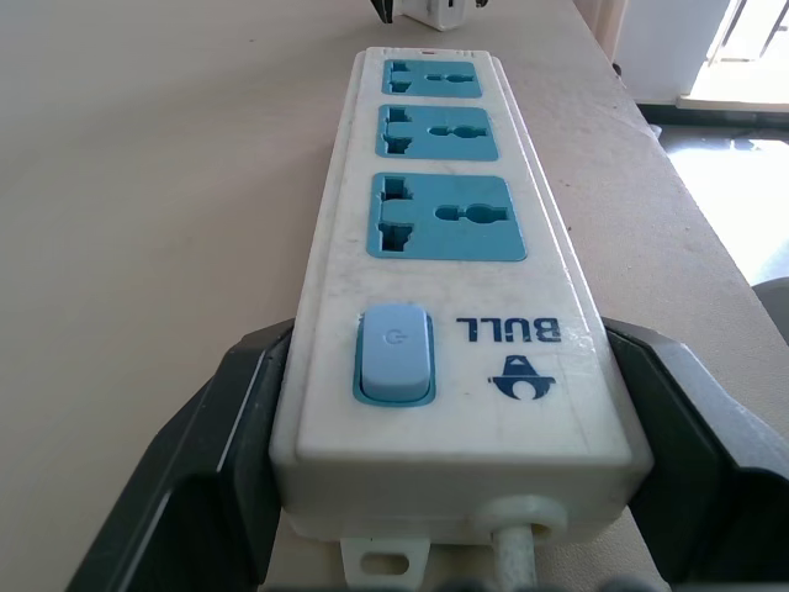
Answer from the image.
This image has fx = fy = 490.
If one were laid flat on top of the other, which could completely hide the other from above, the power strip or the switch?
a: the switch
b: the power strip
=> b
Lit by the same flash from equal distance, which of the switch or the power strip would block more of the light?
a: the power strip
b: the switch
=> a
